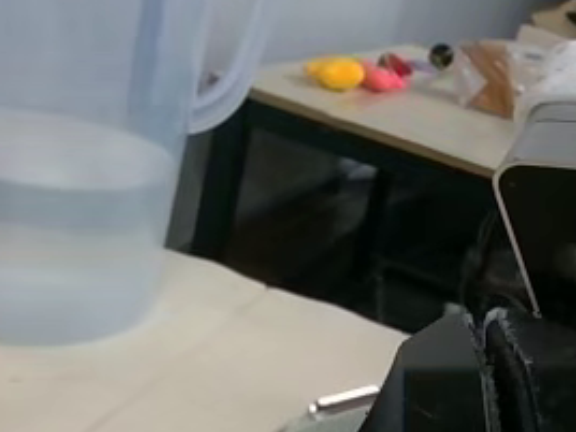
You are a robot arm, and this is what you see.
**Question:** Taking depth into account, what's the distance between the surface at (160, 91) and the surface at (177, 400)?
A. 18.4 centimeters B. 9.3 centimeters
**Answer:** A

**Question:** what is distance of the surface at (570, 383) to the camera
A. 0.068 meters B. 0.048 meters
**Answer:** A

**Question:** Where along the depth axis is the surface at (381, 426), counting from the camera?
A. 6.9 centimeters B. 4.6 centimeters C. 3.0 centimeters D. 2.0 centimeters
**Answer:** A

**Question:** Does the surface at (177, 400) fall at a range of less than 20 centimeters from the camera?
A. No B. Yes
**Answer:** A

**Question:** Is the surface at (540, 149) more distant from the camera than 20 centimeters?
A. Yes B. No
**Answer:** B

